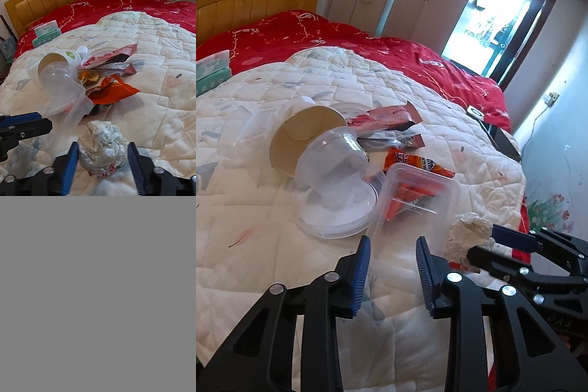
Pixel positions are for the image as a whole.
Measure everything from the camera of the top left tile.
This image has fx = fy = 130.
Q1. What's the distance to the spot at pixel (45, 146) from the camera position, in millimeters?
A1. 171 mm.

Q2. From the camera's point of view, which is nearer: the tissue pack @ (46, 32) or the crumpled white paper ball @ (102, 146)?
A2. The crumpled white paper ball.

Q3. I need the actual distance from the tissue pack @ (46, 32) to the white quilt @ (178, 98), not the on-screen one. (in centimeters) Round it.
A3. 65 cm.

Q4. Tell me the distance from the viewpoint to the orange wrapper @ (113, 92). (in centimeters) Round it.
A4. 17 cm.

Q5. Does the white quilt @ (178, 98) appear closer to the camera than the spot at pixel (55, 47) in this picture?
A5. Yes.

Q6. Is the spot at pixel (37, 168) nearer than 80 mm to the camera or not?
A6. No.

